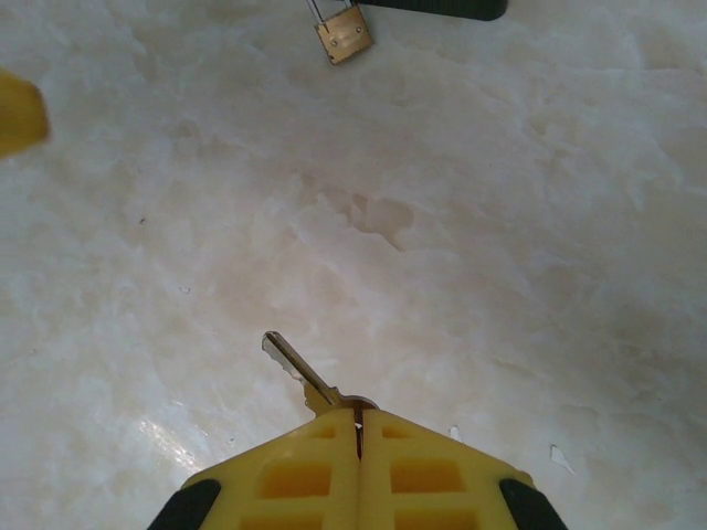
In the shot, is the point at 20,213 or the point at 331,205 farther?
the point at 20,213

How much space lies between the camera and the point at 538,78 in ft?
0.877

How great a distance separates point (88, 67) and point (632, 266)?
1.270 ft

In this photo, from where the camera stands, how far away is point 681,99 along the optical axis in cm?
25.2

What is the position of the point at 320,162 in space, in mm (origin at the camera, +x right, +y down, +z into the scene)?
(-21, -68, 275)

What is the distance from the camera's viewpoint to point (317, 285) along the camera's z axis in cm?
25.8

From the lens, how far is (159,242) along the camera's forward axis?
0.278 meters

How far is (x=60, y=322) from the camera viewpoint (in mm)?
275

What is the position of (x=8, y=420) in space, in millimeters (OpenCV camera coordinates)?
(-213, 93, 265)

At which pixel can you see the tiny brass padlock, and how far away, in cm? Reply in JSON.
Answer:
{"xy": [341, 33], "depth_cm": 27.2}

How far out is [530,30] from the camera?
0.275 m

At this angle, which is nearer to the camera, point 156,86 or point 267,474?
point 267,474

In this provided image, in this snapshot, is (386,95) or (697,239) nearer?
(697,239)

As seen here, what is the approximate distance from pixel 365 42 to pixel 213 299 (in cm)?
18.9

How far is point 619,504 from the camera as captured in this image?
21.2cm

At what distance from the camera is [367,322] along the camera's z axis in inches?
9.80

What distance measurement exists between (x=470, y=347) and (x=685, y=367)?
0.357 feet

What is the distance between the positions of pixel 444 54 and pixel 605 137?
0.367 ft

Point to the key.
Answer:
[293, 371]
